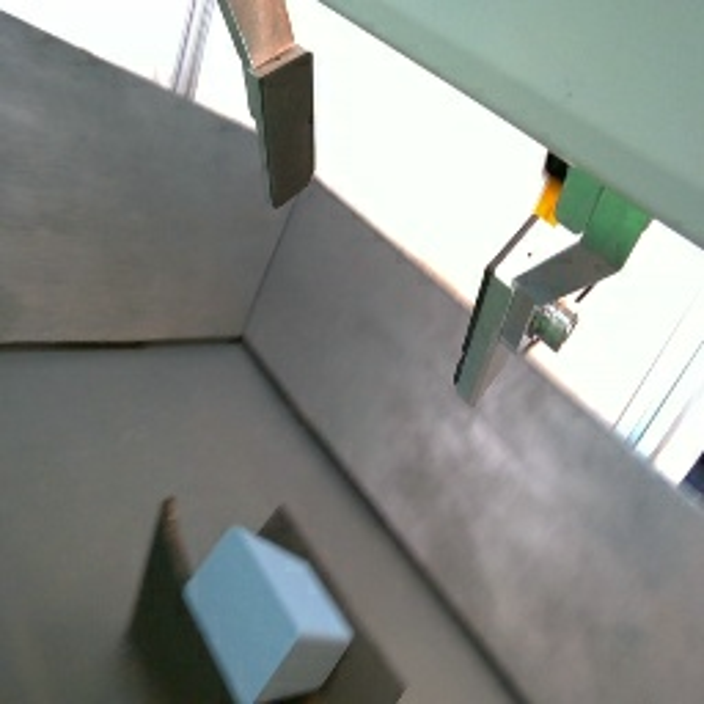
In camera coordinates, pixel 136,364 has a depth of 39.6cm.
In camera coordinates, pixel 210,323 has a depth of 47.3cm.
In camera coordinates, pixel 644,202 has a depth of 6.4cm.
